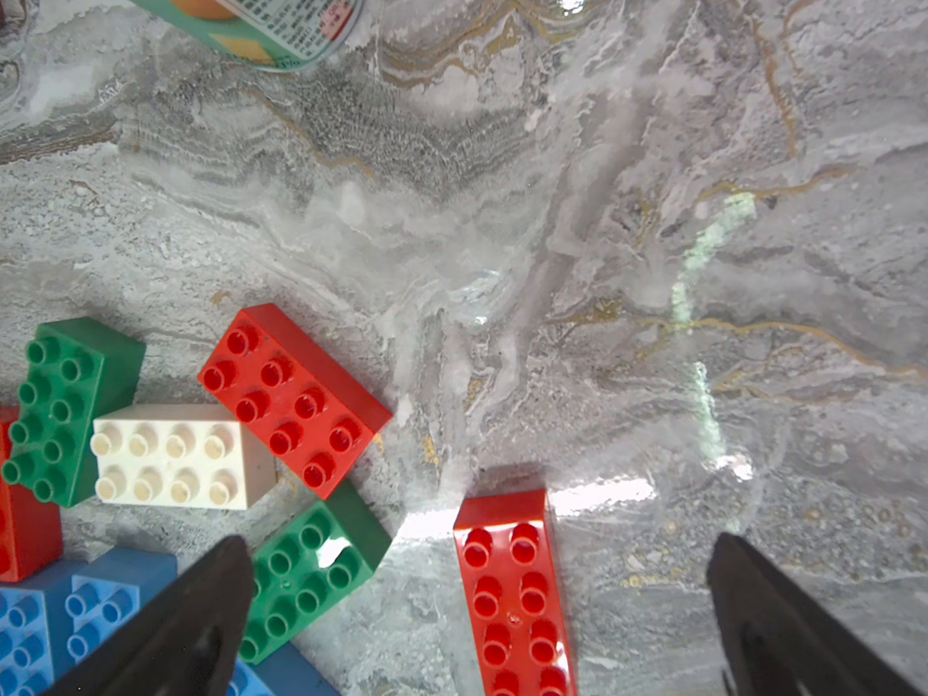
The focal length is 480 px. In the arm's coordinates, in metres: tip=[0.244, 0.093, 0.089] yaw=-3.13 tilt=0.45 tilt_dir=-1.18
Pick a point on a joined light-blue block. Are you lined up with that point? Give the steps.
Joined light-blue block: at (22, 611)
Going straight down, the gripper lands at: (517, 432)
Gap right in the picture ~ -0.204 m
Gap up in the picture ~ -0.079 m
Picture right, in the arm's axes = (cos(yaw), sin(yaw)) = (cos(-3.13), sin(-3.13)) = (-1.000, -0.012)
Picture up, in the arm's axes = (-sin(yaw), cos(yaw)) = (0.012, -1.000)
Move = gap right * picture right + gap up * picture up = -0.204 * (-1.000, -0.012) + (-0.079) * (0.012, -1.000) = (0.203, 0.081) m
Goal = tip + move = (0.244, 0.093) + (0.203, 0.081) = (0.447, 0.174) m
Distance to move = sqrt(0.203**2 + 0.081**2) = 0.219 m
Lined up (within 0.02 m)? 0.219 >= 0.02, so no
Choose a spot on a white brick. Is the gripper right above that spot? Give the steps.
White brick: at (177, 456)
Going straight down, the gripper lands at: (517, 432)
Gap right in the picture ~ -0.123 m
Gap up in the picture ~ -0.010 m
Picture right, in the arm's axes = (cos(yaw), sin(yaw)) = (cos(-3.13), sin(-3.13)) = (-1.000, -0.012)
Picture up, in the arm's axes = (-sin(yaw), cos(yaw)) = (0.012, -1.000)
Move = gap right * picture right + gap up * picture up = -0.123 * (-1.000, -0.012) + (-0.010) * (0.012, -1.000) = (0.123, 0.011) m
Goal = tip + move = (0.244, 0.093) + (0.123, 0.011) = (0.367, 0.104) m
Distance to move = sqrt(0.123**2 + 0.011**2) = 0.123 m
Lined up (within 0.02 m)? 0.123 >= 0.02, so no
